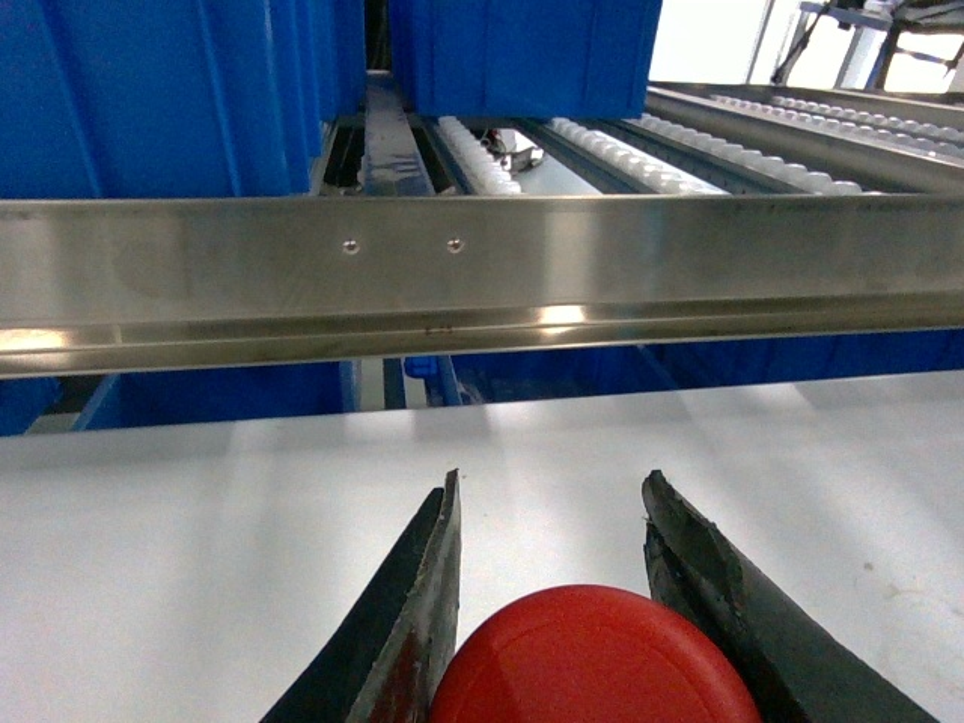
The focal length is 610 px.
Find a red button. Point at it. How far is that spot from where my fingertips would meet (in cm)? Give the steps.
Where the fingertips would meet: pixel (547, 515), depth ≈ 10.0 cm
Red button: pixel (574, 654), depth ≈ 6.5 cm
Ahead = object depth - fingertip depth = 6.5 - 10.0 = -3.5 cm
Right of the fingertips ≈ 0.0 cm
Down from the fingertips ≈ 0.7 cm
Straight-line distance = √(ahead² + right² + down²) = √((-3.5)² + 0.0² + 0.7²) = 3.6 cm
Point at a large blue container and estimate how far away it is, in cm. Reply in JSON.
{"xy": [597, 67], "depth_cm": 79.6}
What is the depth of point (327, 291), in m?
0.34
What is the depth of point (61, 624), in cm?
31.8
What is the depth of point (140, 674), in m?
0.30
